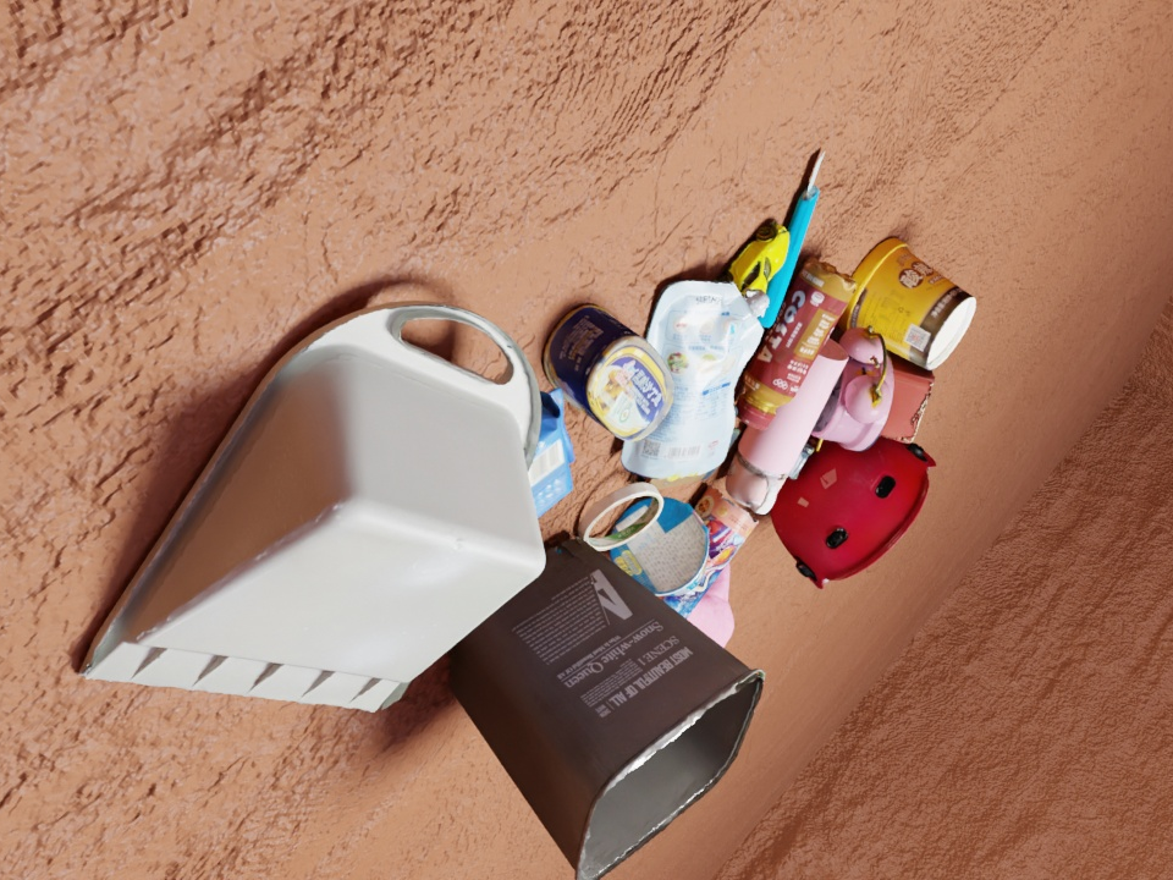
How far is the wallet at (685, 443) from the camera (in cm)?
109.5
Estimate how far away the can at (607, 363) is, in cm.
87.6
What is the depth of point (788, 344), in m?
1.09
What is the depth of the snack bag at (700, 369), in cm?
97.6
